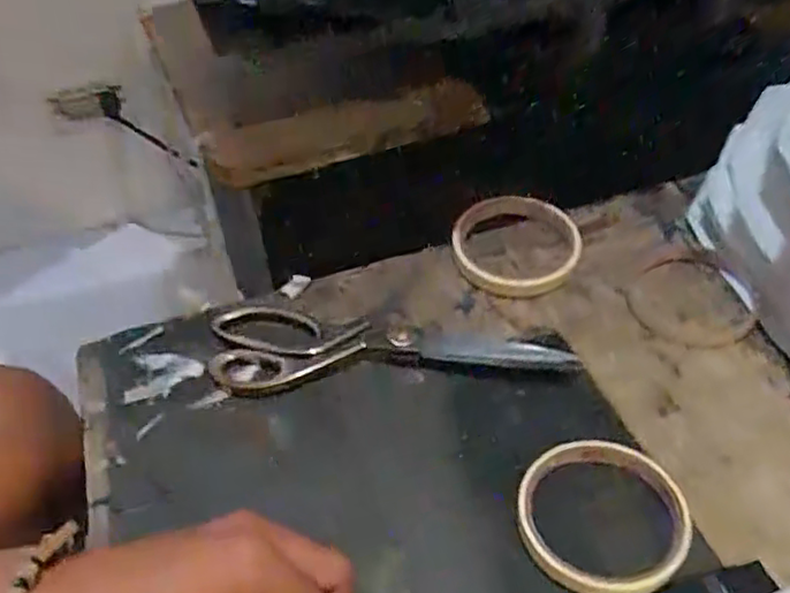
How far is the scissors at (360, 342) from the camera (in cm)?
46.2
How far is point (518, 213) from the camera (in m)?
0.499
